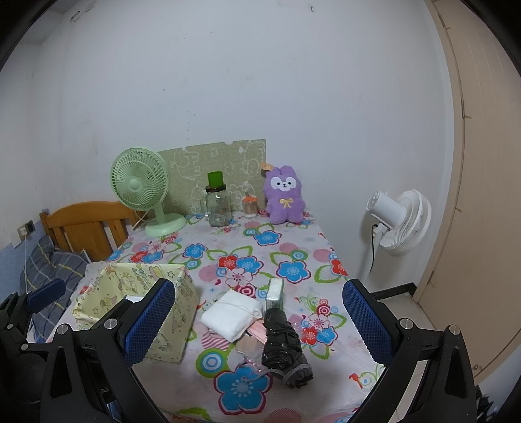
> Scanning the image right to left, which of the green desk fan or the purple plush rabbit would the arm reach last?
The green desk fan
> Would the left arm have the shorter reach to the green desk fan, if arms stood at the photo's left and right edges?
Yes
